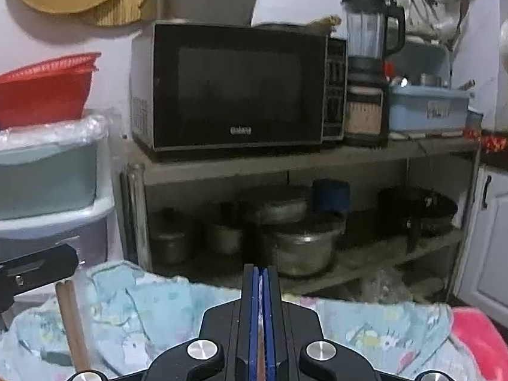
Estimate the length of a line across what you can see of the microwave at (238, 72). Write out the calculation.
True size ≈ 25.9 cm
Endpoints: (238, 26), (238, 149)
Size in the image = 149 − 26 = 123 px
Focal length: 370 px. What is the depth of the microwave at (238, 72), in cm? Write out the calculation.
Distance = focal length × true size ÷ size in the image = 370 × 25.9 ÷ 123 = 77.9 cm
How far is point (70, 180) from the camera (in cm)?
68.2
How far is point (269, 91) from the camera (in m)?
0.77
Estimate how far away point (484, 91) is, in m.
1.37
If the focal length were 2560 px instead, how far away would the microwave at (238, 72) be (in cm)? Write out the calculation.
Distance = focal length × true size ÷ size in the image = 2560 × 25.9 ÷ 123 = 539.1 cm
